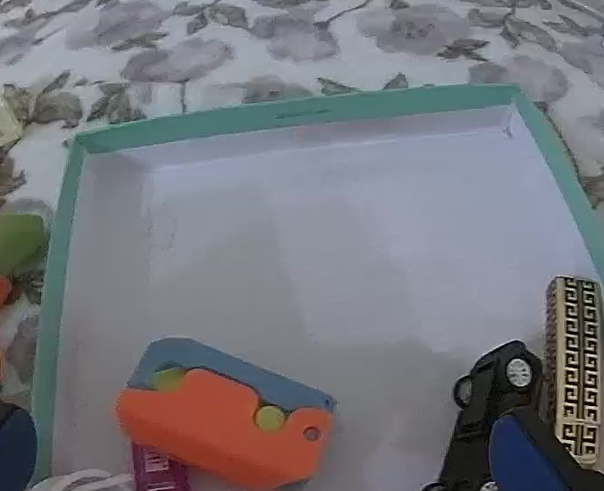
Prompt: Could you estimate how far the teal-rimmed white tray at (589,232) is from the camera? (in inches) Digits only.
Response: 8.6

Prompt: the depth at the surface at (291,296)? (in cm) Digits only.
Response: 22.9

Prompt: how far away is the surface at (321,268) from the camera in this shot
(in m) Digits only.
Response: 0.237

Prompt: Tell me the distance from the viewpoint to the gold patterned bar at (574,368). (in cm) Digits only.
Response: 19.0

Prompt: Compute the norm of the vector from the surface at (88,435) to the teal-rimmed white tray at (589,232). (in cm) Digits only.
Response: 22.5

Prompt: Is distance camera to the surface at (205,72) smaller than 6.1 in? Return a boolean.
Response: false

